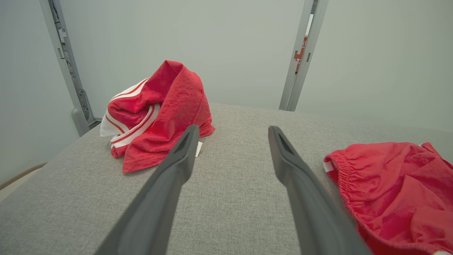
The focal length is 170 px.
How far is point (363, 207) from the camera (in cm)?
20.6
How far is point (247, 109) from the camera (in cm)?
47.1
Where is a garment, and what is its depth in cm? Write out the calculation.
Location: (151, 112)
Opposite edges: (110, 141), (203, 89)
Span in the image = √((203 − 110)² + (141 − 89)²) = 107 px
True span ≈ 16.5 cm
Distance from the camera = focal length × true span / span in the image = 170 × 16.5 / 107 = 26.2 cm
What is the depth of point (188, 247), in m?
0.179
